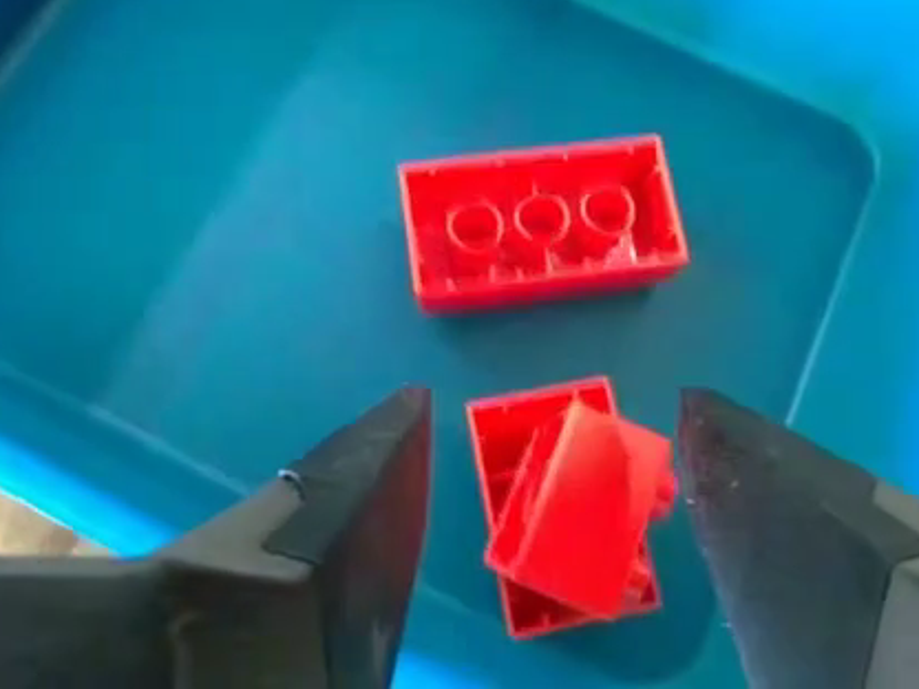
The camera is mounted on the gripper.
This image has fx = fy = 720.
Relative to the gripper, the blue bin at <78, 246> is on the left.
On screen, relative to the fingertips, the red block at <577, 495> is lower.
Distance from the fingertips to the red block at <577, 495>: 0.024 m.
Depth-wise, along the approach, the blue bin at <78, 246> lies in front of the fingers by 0.084 m.
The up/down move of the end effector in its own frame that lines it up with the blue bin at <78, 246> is 0.004 m up.
